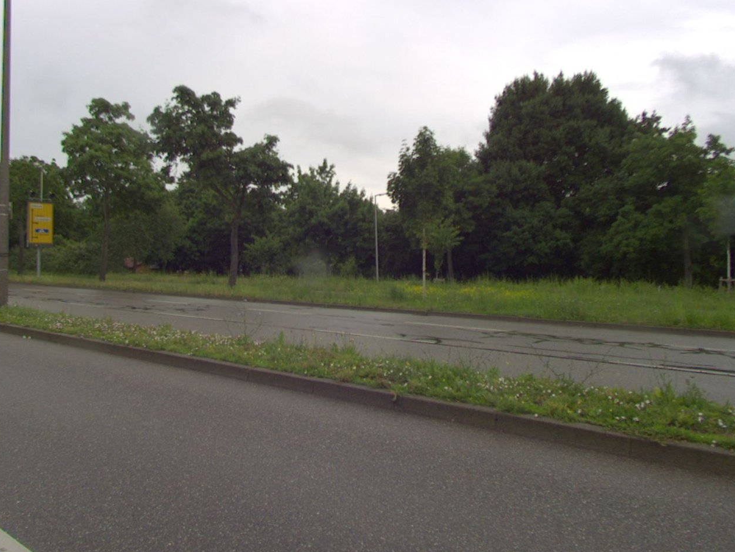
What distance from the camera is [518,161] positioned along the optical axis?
130 feet

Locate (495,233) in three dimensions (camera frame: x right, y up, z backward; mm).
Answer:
(8492, 2834, -40429)

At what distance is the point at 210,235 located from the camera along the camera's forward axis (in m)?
57.8

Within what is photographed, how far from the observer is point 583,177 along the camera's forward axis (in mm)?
39469

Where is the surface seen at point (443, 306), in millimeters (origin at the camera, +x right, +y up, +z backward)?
(2463, -969, -19783)

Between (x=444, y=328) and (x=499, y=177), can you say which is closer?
(x=444, y=328)

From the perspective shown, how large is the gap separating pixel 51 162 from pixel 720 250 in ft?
146

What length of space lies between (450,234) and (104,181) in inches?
892

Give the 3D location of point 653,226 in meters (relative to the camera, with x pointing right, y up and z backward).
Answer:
(15.22, 2.64, -33.27)

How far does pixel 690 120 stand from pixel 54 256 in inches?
2009

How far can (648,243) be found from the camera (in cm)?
3346

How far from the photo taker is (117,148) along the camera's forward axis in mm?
32167

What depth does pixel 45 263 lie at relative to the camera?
50777mm

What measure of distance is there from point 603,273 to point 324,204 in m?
20.8

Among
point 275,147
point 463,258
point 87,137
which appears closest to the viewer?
point 275,147

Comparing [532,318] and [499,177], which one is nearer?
[532,318]

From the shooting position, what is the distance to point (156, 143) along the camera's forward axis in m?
25.3

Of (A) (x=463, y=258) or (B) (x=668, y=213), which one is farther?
(A) (x=463, y=258)

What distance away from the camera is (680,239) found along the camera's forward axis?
34476 millimetres

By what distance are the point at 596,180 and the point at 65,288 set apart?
112ft

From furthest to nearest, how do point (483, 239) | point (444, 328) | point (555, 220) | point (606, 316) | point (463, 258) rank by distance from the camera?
point (463, 258), point (483, 239), point (555, 220), point (606, 316), point (444, 328)

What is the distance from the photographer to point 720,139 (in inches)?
1242

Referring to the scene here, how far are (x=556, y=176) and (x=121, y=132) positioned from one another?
27884 millimetres
